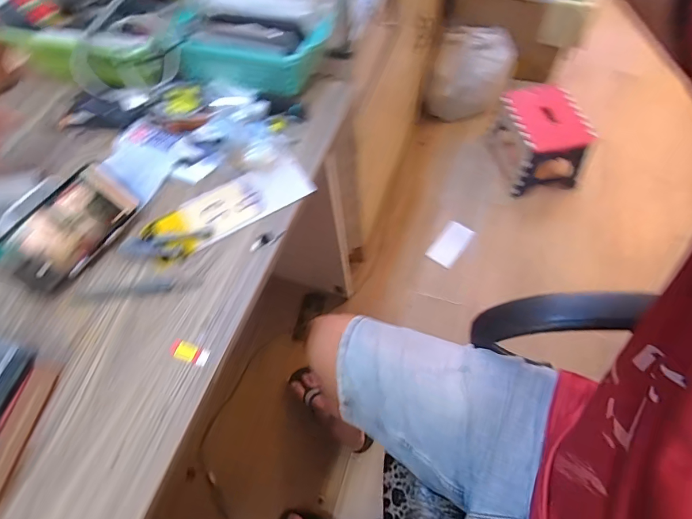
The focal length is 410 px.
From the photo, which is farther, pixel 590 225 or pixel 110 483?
pixel 590 225

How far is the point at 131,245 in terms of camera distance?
0.507 meters

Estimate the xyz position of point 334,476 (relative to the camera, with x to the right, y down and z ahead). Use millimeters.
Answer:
(-31, 592, 1117)

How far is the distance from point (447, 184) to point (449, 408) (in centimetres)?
101.6

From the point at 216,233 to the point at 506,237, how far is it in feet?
3.741

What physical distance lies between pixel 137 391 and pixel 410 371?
1.110ft

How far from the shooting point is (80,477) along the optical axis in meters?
0.384

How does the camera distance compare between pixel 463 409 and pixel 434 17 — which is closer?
pixel 463 409

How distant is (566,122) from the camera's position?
1253 mm

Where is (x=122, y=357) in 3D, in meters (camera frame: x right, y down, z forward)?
(-0.239, 0.104, 0.439)

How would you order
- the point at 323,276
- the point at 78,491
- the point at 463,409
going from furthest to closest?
the point at 323,276 > the point at 463,409 > the point at 78,491

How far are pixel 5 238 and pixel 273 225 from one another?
0.950 ft

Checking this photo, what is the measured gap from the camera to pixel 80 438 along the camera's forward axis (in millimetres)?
404

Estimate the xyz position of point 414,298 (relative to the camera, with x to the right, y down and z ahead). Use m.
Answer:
(0.209, 0.120, 1.246)

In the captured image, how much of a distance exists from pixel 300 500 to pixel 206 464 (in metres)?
0.260

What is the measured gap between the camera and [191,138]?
22.47 inches

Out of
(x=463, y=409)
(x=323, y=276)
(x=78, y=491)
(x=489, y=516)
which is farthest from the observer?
(x=323, y=276)

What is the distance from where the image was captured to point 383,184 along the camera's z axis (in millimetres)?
1393

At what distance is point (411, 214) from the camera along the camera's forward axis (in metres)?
1.401

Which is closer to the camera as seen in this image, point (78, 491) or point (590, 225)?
point (78, 491)

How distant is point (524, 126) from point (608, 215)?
40.6 cm

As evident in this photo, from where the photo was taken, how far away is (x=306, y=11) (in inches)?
23.00

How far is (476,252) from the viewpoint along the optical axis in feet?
4.619
